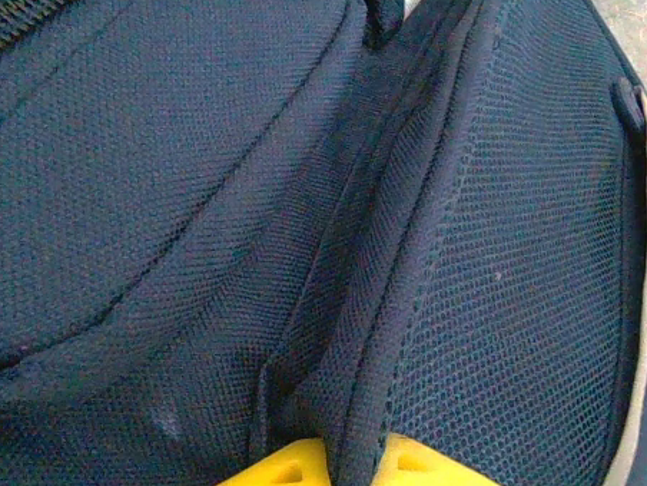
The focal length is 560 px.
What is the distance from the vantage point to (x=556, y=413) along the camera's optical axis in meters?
0.12

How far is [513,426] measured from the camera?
11.0 cm

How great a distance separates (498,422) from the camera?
108mm

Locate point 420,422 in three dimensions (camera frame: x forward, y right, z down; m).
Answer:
(0.097, 0.017, 0.032)

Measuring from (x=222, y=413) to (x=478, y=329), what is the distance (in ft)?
0.17

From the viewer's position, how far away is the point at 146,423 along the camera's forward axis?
0.10 metres

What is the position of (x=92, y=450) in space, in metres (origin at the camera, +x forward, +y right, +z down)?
(0.095, -0.039, 0.035)

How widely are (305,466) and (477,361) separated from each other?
4.4 centimetres

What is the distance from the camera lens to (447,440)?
10.0cm

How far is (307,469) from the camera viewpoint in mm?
79

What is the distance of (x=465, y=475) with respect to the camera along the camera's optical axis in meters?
0.07

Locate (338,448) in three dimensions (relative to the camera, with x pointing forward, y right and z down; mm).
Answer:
(80, 2, 30)

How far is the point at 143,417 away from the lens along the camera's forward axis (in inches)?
3.93

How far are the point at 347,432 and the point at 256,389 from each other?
0.04 metres

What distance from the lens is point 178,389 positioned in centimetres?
10.4

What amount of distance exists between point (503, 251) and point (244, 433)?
0.212ft

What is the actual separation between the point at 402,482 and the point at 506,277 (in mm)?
57

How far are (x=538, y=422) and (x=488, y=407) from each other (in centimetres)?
1.5
